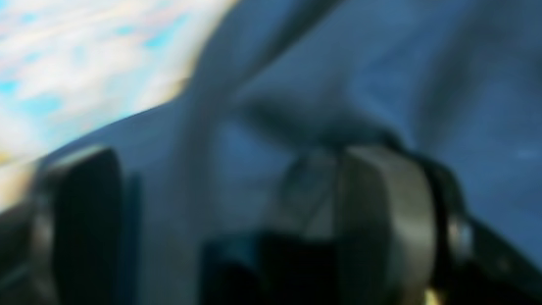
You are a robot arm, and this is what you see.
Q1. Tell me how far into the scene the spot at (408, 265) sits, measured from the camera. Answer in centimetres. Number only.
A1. 8.1

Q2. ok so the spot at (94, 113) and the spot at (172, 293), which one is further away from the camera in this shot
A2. spot at (94, 113)

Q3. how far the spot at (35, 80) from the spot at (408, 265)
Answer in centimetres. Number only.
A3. 18.7

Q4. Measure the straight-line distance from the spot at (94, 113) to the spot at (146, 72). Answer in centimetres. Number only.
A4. 2.6

